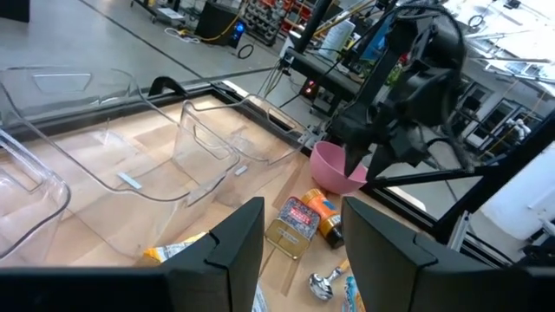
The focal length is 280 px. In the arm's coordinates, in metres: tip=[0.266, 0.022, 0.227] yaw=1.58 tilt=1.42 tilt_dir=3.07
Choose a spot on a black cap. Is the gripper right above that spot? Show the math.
Black cap: at (334, 237)
Spot straight below the gripper: below the image
Gap right in the image ≈ 0.207 m
Gap up in the image ≈ 0.273 m
Image right, in the arm's axes = (cos(yaw), sin(yaw)) = (cos(1.58), sin(1.58)) = (-0.009, 1.000)
Image up, in the arm's axes = (-sin(yaw), cos(yaw)) = (-1.000, -0.009)
Move = gap right × image right + gap up × image up = 0.207 × (-0.009, 1.000) + 0.273 × (-1.000, -0.009) = (-0.275, 0.205) m
Goal = tip + move = (0.266, 0.022) + (-0.275, 0.205) = (-0.009, 0.227) m
Length of the move = √((-0.275)² + 0.205²) = 0.343 m
Lined up (within 0.02 m)? 0.343 ≥ 0.02, so no
